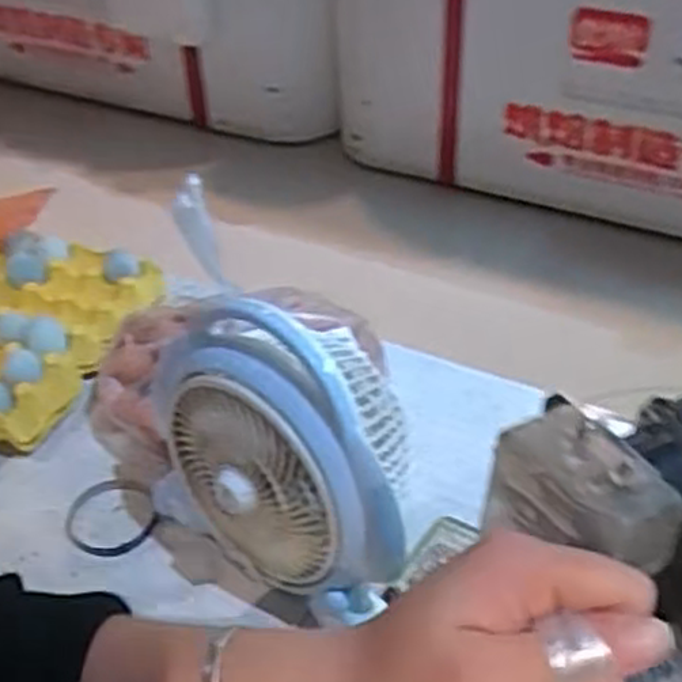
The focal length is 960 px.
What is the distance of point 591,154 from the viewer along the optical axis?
2.365 m

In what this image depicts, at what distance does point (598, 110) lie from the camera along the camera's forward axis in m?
2.271

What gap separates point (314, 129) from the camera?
280.1 cm

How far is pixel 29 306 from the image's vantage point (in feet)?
3.447

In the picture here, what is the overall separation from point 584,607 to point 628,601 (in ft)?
0.043

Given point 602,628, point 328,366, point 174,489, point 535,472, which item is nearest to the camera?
point 602,628

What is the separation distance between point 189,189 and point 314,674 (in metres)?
0.611

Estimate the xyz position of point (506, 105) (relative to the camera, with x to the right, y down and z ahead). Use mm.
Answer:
(387, -549, 2383)

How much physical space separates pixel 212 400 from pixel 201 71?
227.1 centimetres

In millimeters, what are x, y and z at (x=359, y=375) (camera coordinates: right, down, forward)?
(13, 27, 716)

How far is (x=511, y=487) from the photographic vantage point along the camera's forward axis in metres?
0.394

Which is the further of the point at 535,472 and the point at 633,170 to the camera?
the point at 633,170

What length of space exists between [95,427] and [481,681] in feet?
2.373

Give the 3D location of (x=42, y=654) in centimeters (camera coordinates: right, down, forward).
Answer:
(-12.1, 12.7, 37.5)

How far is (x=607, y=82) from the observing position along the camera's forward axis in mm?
2235

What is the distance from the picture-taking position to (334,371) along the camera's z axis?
695 millimetres

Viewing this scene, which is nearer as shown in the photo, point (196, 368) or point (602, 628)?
point (602, 628)

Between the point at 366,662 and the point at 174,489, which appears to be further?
the point at 174,489

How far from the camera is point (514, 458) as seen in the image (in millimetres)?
385

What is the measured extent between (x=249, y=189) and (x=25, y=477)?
1924 mm

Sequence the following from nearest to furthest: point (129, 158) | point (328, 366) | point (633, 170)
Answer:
point (328, 366), point (633, 170), point (129, 158)

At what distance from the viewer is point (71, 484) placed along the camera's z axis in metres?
0.892

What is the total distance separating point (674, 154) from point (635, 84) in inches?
7.19
